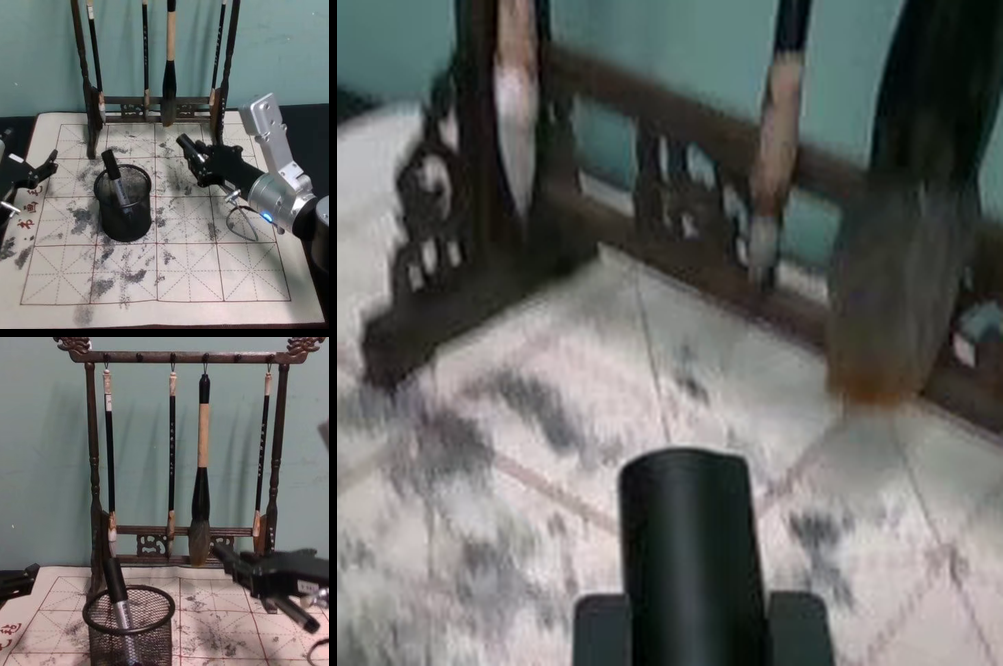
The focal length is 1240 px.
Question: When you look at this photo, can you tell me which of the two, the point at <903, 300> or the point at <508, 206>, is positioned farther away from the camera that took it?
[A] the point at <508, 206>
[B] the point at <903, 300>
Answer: [A]

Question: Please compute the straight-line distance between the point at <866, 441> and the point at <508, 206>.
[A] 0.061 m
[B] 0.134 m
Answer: [B]

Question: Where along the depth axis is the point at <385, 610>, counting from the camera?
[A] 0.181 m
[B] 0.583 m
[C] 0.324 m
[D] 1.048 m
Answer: [C]

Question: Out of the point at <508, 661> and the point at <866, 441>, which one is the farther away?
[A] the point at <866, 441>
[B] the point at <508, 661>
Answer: [A]

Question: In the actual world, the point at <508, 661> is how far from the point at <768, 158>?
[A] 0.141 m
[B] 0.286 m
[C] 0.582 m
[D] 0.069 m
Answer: [A]

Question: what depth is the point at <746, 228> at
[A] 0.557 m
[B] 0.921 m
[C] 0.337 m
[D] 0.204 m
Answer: [C]

